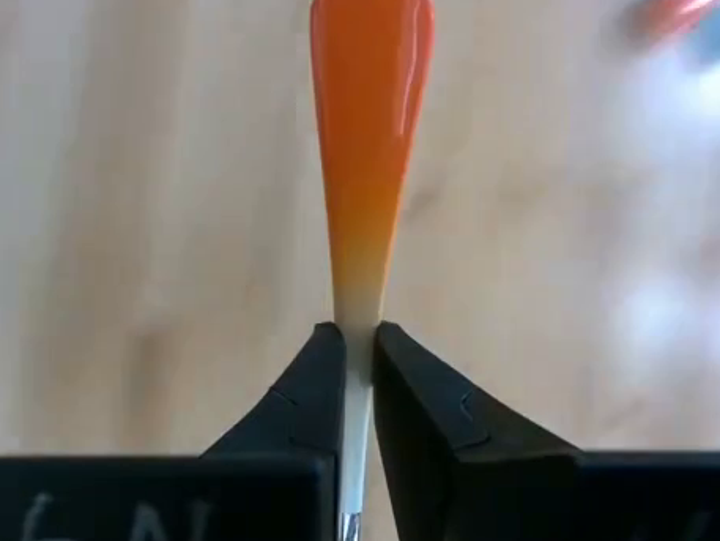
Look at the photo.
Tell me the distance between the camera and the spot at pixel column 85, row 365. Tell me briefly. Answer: Around 5.6 inches.
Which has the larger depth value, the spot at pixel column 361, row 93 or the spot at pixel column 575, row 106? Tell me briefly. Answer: Looks like the spot at pixel column 575, row 106.
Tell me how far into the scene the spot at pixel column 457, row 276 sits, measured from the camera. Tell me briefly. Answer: Approximately 7.1 inches.
